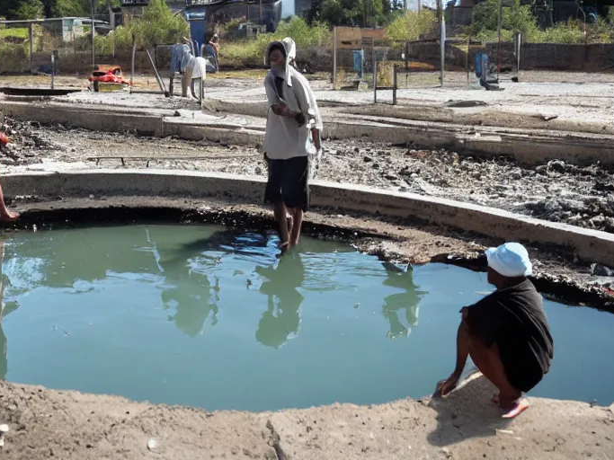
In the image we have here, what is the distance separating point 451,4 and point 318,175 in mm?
40358

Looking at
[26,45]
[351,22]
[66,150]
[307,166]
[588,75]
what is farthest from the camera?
[351,22]

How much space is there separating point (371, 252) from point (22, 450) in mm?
4341

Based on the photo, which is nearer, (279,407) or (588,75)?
(279,407)

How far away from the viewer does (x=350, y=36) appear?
3390 centimetres

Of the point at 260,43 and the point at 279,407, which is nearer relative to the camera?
the point at 279,407

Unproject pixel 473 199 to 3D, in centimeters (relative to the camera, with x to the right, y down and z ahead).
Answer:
(173, -32, 831)

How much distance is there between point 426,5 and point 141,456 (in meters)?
50.4

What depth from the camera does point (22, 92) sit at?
69.0ft

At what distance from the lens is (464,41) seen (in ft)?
111

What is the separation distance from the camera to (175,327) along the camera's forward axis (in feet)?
18.4

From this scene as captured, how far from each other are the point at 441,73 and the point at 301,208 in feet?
57.7

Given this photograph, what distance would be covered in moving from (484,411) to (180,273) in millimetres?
3632

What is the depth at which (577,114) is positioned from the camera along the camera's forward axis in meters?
15.1

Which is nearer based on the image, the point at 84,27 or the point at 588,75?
the point at 588,75

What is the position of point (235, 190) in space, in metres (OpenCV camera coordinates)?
(-0.78, -0.44, 8.83)

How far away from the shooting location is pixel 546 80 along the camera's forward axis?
27327mm

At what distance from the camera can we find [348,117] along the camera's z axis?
14.8 meters

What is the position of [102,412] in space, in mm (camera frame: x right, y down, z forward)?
(-924, 824, 3607)

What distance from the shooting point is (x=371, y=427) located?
3.58 meters

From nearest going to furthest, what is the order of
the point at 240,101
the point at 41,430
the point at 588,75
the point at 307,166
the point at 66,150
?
the point at 41,430
the point at 307,166
the point at 66,150
the point at 240,101
the point at 588,75

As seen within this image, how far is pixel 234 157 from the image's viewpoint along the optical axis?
10785 mm

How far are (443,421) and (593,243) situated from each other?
3339 mm
